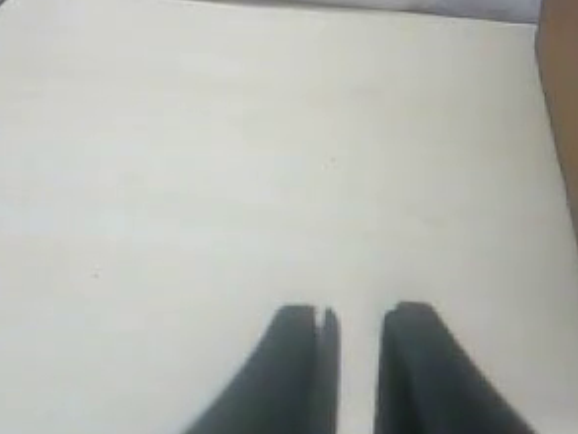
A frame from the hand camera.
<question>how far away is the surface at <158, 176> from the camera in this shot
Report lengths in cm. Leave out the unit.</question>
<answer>51.6</answer>
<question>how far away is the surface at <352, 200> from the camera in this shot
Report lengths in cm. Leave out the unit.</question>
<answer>49.7</answer>
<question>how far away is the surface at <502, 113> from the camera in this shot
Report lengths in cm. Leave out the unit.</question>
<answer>57.3</answer>
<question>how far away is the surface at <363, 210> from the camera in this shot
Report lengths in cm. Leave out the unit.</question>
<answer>49.0</answer>
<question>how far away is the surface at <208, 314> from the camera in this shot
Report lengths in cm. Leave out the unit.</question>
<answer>42.5</answer>
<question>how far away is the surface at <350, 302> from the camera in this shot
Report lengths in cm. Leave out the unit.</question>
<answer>43.0</answer>
